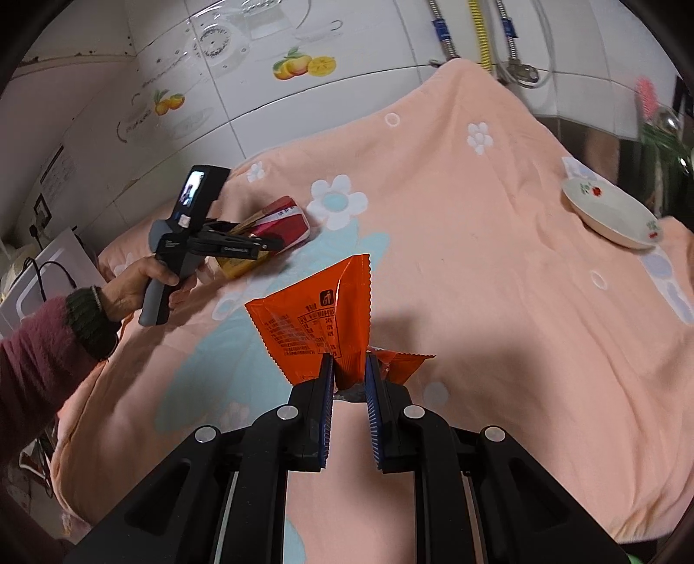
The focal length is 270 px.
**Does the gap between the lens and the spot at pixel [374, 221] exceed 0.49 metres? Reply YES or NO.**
NO

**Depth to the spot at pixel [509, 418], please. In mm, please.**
Looks like 138 millimetres.

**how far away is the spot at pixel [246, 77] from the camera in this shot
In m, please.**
Maybe 0.300 metres.

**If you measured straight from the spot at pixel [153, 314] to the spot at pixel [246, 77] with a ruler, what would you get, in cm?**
About 38.5 centimetres, straight-line.

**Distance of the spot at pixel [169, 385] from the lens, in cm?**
About 25.0 centimetres from the camera.

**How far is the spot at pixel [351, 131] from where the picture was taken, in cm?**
36.4 centimetres or so.

